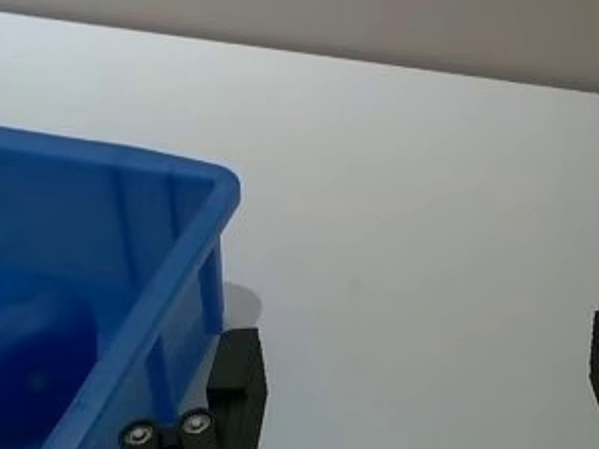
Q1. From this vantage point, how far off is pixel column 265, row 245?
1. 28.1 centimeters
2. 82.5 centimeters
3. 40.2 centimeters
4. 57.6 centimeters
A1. 3.

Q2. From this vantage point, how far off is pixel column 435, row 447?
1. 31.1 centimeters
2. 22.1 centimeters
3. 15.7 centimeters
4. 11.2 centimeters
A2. 1.

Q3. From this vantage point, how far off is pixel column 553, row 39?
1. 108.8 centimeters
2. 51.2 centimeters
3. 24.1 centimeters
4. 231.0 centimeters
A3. 2.

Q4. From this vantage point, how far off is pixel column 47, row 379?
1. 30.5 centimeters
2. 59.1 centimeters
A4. 1.

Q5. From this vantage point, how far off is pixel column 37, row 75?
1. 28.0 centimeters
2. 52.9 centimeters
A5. 2.

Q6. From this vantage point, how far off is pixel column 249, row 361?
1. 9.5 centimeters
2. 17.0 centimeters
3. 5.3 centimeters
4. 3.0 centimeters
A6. 2.

